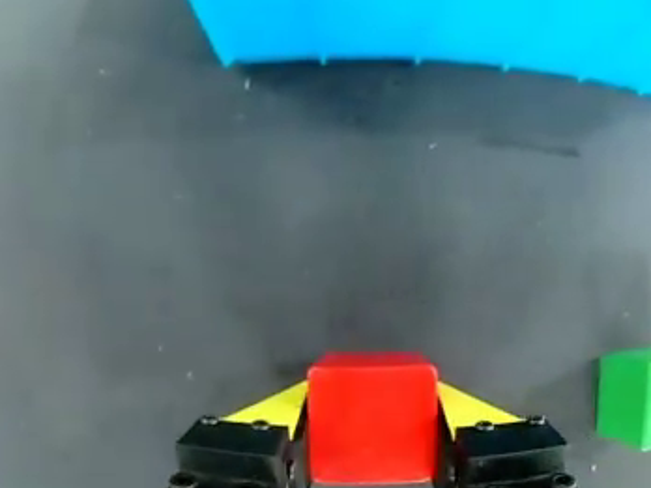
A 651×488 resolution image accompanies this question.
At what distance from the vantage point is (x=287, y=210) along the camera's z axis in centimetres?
12.5

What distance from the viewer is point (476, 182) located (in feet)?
0.403

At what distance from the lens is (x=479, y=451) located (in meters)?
0.064

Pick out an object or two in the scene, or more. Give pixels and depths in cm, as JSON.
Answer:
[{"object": "red cube", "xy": [371, 440], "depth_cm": 8.3}, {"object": "green cube", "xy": [650, 397], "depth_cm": 8.1}]

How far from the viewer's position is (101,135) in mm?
134

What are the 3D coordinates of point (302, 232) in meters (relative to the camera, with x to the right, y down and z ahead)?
(-0.007, -0.003, 0.123)

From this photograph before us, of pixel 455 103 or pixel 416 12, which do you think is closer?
pixel 416 12

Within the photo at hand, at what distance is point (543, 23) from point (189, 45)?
0.435ft

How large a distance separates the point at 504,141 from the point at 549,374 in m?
0.083

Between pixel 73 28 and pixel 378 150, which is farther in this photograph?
pixel 73 28

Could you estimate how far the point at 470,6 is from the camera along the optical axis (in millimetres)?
99

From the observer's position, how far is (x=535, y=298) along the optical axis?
0.379 feet

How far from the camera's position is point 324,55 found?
0.132 m

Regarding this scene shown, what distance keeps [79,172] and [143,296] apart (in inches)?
2.27

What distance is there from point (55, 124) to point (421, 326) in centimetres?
16.8

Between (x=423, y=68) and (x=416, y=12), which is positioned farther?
(x=423, y=68)

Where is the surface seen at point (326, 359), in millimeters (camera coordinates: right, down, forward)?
(0, 31, 103)

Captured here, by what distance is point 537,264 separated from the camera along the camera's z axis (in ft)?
0.384
